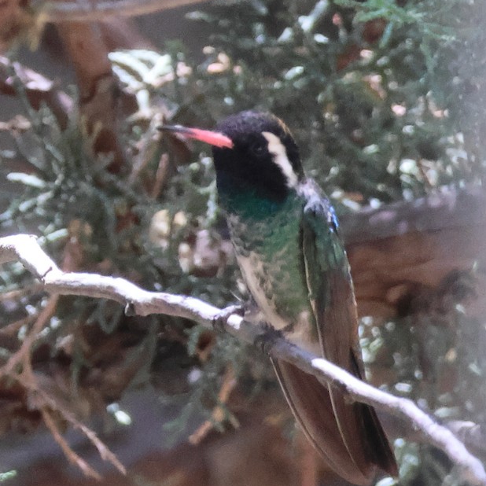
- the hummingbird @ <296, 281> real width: 1 in
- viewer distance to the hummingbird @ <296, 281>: 10 in
